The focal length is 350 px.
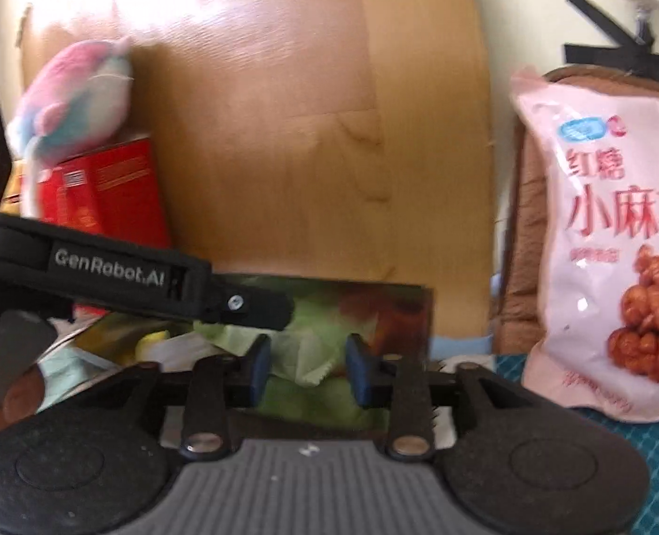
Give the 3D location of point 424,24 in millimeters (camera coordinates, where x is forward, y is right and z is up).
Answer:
(210, 75, 180)

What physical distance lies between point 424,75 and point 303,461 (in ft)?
0.863

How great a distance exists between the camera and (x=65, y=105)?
23.6cm

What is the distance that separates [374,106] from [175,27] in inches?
9.38

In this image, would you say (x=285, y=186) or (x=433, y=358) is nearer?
(x=433, y=358)

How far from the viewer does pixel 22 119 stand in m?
0.232

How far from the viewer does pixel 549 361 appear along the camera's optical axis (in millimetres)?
198

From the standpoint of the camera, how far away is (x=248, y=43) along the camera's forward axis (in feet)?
0.878

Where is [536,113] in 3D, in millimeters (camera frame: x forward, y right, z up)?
(199, 148, 107)

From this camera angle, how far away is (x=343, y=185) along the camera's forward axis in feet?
1.016

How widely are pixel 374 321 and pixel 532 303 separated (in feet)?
0.631

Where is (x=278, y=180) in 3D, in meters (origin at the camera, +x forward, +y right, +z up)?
(0.328, -0.048, 0.084)

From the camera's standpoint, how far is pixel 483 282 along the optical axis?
30.9 centimetres

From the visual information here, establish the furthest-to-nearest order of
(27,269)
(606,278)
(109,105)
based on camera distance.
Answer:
(109,105), (606,278), (27,269)

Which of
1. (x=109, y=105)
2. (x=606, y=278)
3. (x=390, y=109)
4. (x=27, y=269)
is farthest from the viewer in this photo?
(x=109, y=105)

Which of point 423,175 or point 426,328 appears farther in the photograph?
point 423,175

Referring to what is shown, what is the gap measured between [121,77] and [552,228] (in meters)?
0.418

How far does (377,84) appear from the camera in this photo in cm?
24.7

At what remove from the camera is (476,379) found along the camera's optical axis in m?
0.082

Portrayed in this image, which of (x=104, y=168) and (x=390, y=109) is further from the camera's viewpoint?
(x=104, y=168)

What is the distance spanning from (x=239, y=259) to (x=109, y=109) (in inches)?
8.87

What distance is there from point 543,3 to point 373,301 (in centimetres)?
27.8

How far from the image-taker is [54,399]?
22.3cm
